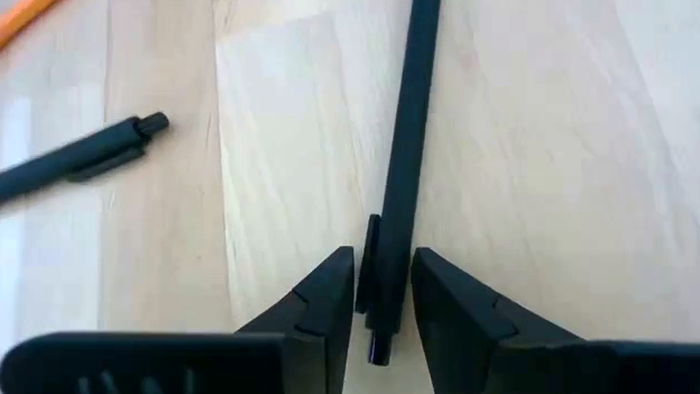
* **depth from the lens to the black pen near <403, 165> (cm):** 11.1
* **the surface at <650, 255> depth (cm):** 9.7
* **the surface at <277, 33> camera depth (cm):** 13.3
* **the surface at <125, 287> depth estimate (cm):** 12.0
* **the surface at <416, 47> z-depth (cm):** 12.0
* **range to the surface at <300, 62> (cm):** 12.9
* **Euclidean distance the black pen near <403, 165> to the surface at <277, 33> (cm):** 7.0
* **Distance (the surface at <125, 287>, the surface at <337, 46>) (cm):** 10.9
